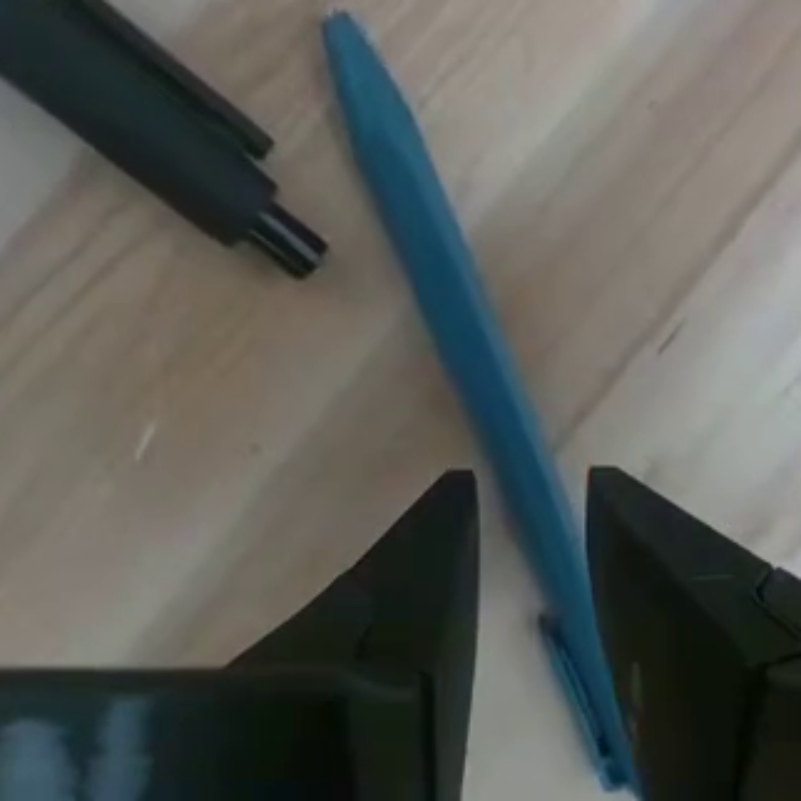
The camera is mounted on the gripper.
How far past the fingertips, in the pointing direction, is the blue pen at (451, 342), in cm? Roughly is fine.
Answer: Still 1 centimeter.
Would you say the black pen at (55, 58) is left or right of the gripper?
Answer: Left, judging by the image.
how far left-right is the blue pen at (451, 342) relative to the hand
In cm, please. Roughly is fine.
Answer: Roughly 1 centimeter to the left.
